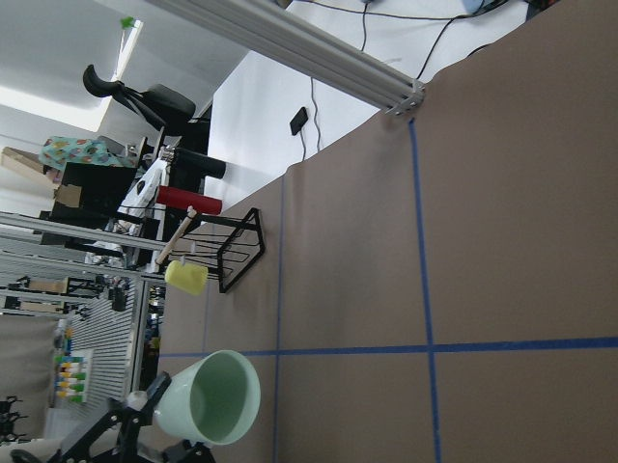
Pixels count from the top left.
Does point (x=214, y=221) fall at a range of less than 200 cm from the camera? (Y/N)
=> Y
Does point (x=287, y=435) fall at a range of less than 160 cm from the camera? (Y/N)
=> Y
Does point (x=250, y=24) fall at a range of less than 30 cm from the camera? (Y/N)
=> N
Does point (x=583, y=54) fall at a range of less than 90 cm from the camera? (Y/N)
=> Y
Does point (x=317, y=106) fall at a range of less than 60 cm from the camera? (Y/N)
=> N
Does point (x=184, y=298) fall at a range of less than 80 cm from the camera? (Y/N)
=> N
